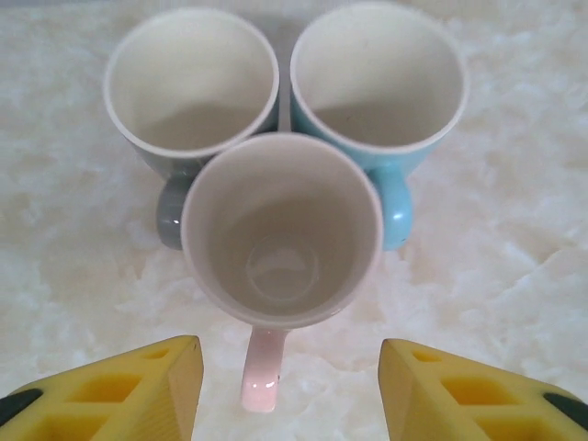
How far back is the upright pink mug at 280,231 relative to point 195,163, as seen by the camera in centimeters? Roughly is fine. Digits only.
8
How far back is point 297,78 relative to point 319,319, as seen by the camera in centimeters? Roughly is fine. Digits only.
3
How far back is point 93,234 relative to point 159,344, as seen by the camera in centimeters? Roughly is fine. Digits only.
16
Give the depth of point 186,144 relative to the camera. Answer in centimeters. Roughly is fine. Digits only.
24
